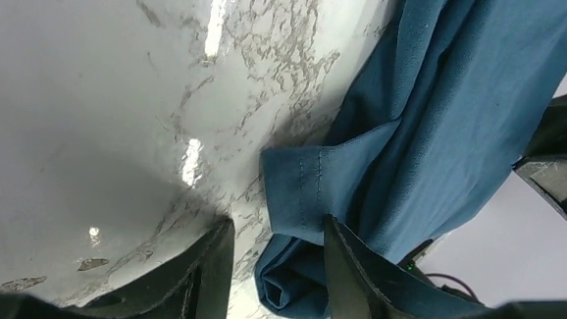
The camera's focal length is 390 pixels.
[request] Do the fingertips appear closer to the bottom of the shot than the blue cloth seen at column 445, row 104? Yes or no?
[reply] Yes.
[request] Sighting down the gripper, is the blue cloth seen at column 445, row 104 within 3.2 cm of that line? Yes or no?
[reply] no
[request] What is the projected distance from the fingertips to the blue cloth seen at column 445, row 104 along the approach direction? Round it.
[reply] 2 cm ahead.
